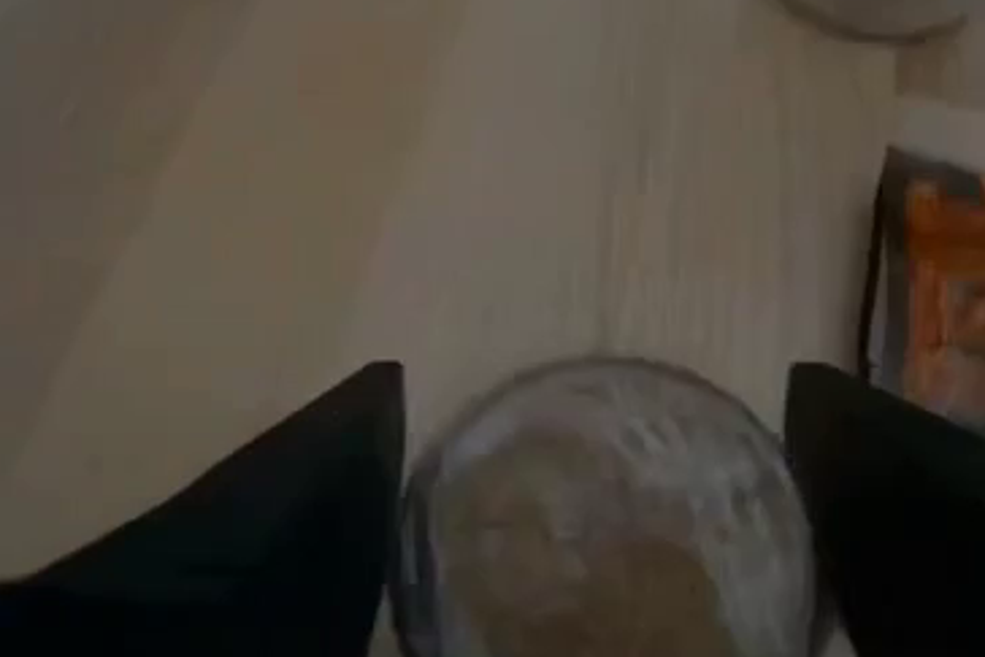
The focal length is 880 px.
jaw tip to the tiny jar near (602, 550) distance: 2.2 cm
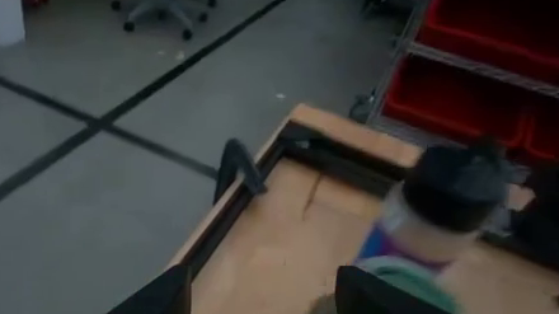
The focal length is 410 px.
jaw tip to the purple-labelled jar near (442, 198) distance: 12.9 cm
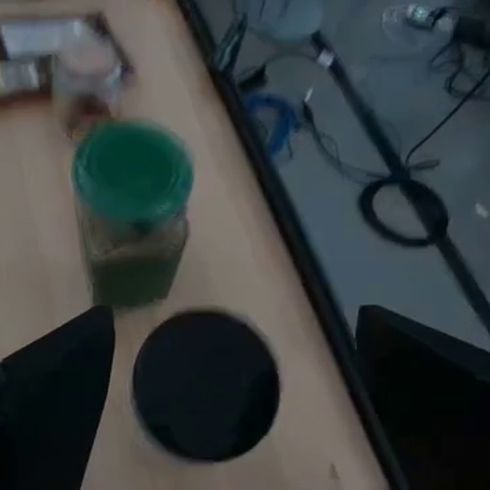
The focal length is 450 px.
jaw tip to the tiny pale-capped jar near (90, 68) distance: 20.0 cm
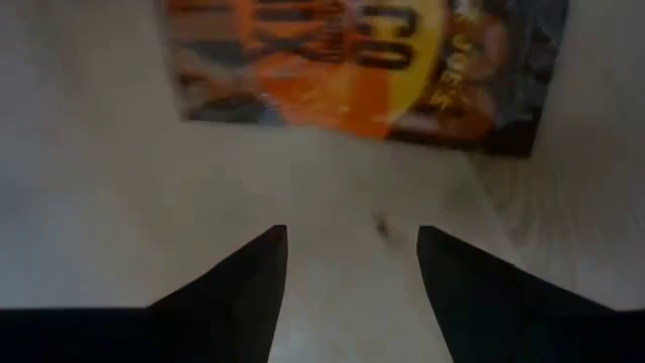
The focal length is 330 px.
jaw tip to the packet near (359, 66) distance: 6.1 cm
